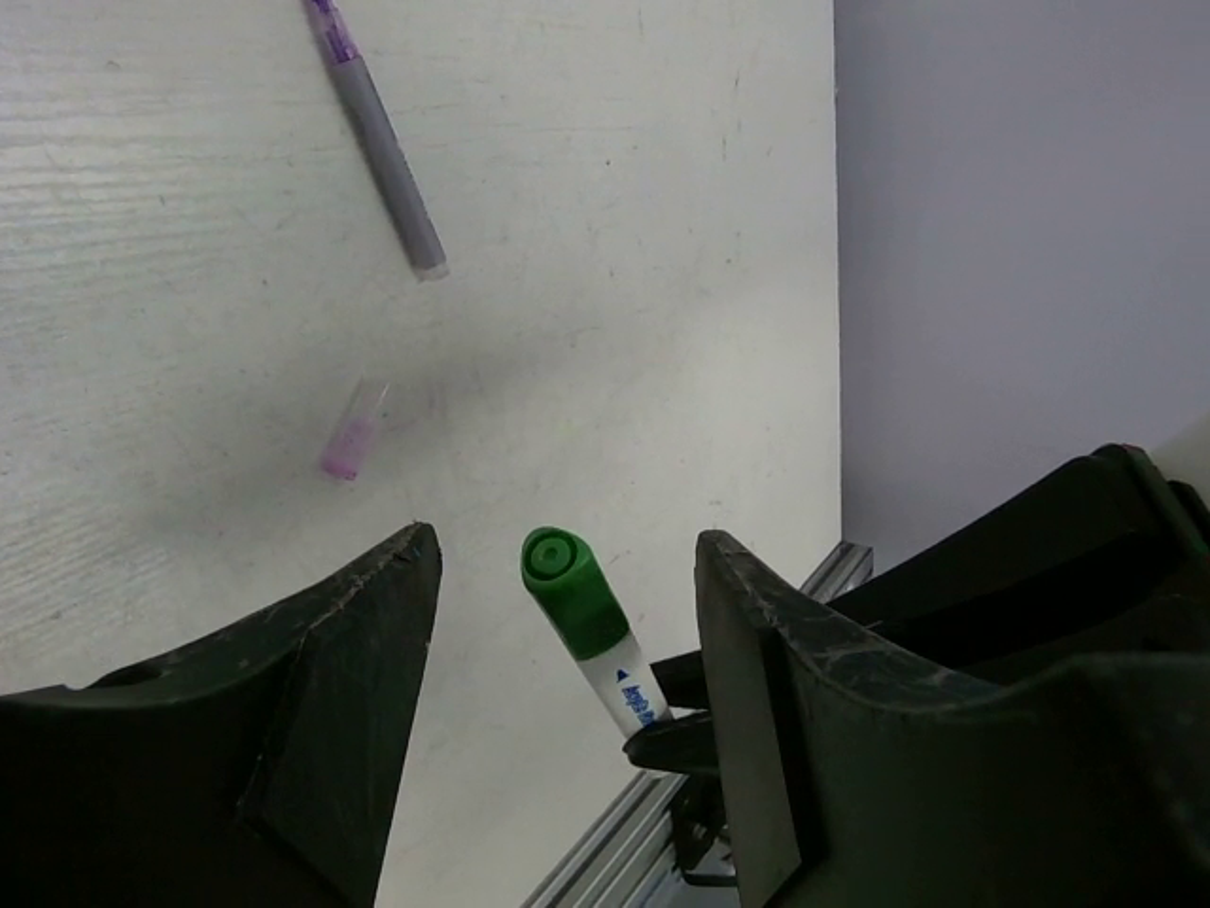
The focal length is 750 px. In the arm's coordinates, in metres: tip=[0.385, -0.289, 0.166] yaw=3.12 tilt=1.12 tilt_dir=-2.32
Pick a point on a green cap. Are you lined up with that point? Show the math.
Green cap: pixel (560, 572)
Where the gripper would land if it went straight down: (202, 470)
Offset right in the image: about -0.022 m, after correcting for the viewing angle (in raw pixels, the point is right of the landing spot)
Offset up in the image: about 0.003 m
Image right, in the arm's axes = (cos(yaw), sin(yaw)) = (cos(3.12), sin(3.12)) = (-1.000, 0.022)
Image up, in the arm's axes = (-sin(yaw), cos(yaw)) = (-0.022, -1.000)
Move = offset right * image right + offset up * image up = -0.022 * (-1.000, 0.022) + 0.003 * (-0.022, -1.000) = (0.022, -0.003) m
Target = tip + move = (0.385, -0.289) + (0.022, -0.003) = (0.407, -0.292) m
Distance to move = sqrt(0.022^2 + (-0.003)^2) = 0.022 m
Lined up (within 0.02 m)? 0.022 >= 0.02, so no
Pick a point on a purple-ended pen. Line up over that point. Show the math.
Purple-ended pen: pixel (350, 76)
Where the gripper would land if it went straight down: (202, 470)
Offset right in the image: about 0.053 m
Offset up in the image: about 0.131 m
Image right, in the arm's axes = (cos(yaw), sin(yaw)) = (cos(3.12), sin(3.12)) = (-1.000, 0.022)
Image up, in the arm's axes = (-sin(yaw), cos(yaw)) = (-0.022, -1.000)
Move = offset right * image right + offset up * image up = 0.053 * (-1.000, 0.022) + 0.131 * (-0.022, -1.000) = (-0.056, -0.130) m
Target = tip + move = (0.385, -0.289) + (-0.056, -0.130) = (0.329, -0.419) m
Distance to move = sqrt((-0.056)^2 + (-0.130)^2) = 0.142 m
Lined up before the move (within 0.02 m)? 0.142 >= 0.02, so no
